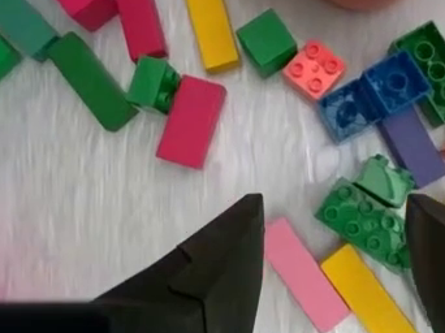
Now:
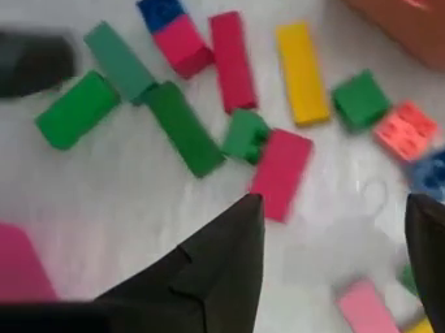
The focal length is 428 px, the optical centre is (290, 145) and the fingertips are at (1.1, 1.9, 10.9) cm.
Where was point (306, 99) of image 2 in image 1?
[215, 44]
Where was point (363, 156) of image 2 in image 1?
[274, 98]
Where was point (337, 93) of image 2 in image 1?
[243, 35]
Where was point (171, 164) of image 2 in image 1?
[80, 120]
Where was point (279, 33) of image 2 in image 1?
out of view
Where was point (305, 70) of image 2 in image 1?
[213, 14]
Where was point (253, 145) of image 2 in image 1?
[162, 93]
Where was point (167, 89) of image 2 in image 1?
[69, 41]
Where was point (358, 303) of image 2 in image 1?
[275, 241]
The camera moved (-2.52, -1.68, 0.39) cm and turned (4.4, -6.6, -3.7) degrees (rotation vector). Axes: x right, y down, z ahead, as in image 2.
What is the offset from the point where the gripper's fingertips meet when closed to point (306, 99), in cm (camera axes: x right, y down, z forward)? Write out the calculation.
Match in image 1: (215, 44)
Lens distortion: small
Without the rotation = (215, 44) rotated by (-4.4, 6.6, 3.7) degrees = (271, 76)
Parallax in x = 271 - 306 = -35 px
Pixels from centre = 271 - 290 = -19 px
Depth = (focal length × move right - pixels from centre × move ahead) / parallax = (428 × (-2.52) - (-19) × 0.39) / (-35) = (-1078.56 - (-7.41)) / (-35) = -1071.15 / (-35) = 30.6 cm
Right of the camera = (x - centre x) × depth / focal length = (306 - 290) × 30.6 / 428 = 1.1 cm
Down from the camera = (y - centre y) × depth / focal length = (99 - 145) × 30.6 / 428 = -3.3 cm
From the fingertips = (right, down, depth) - fingertips = (1.1, -3.3, 30.6) - (1.1, 1.9, 10.9) = (0.0, -5.2, 19.7) cm
Between the fingers? no
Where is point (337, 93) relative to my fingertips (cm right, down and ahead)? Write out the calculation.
Match in image 1: (243, 35)
Lens distortion: small
Without the rotation = (243, 35) rotated by (-4.4, 6.6, 3.7) degrees = (299, 69)
Parallax in x = 299 - 337 = -38 px
Pixels from centre = 299 - 290 = 9 px
Depth = (focal length × move right - pixels from centre × move ahead) / parallax = (428 × (-2.52) - 9 × 0.39) / (-38) = (-1078.56 - 3.51) / (-38) = -1082.07 / (-38) = 28.5 cm
Right of the camera = (x - centre x) × depth / focal length = (337 - 290) × 28.5 / 428 = 3.1 cm
Down from the camera = (y - centre y) × depth / focal length = (93 - 145) × 28.5 / 428 = -3.5 cm
From the fingertips = (right, down, depth) - fingertips = (3.1, -3.5, 28.5) - (1.1, 1.9, 10.9) = (2.0, -5.4, 17.6) cm
Between the fingers? no
